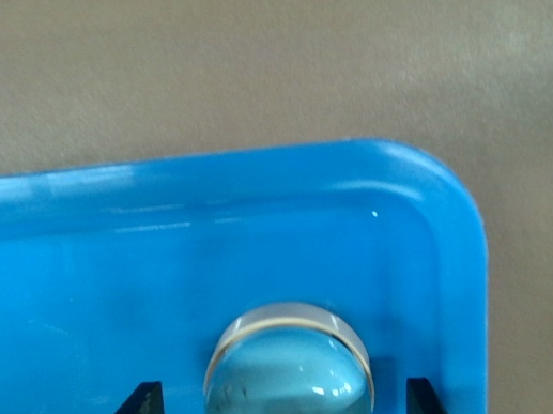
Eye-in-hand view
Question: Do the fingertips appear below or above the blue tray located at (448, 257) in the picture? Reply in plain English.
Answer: The fingertips appear below the blue tray located at (448, 257) in the picture.

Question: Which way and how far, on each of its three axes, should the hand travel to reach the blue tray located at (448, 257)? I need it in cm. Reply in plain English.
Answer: The move is 5.1 centimeters to the right, 5.8 centimeters up and 3.4 centimeters back.

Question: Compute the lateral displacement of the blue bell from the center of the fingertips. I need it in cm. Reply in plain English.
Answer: It comes to 0.3 centimeters to the right.

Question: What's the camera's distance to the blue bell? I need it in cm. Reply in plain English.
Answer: Maybe 12.6 centimeters.

